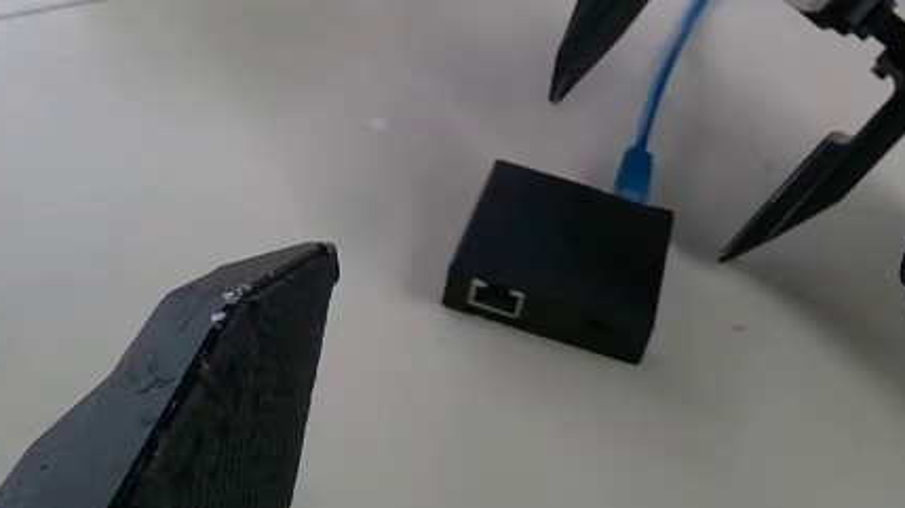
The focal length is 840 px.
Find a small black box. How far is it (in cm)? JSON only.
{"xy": [557, 260], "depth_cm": 22.6}
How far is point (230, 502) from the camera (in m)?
0.071
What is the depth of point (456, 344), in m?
0.221
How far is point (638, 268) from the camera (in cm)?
23.0
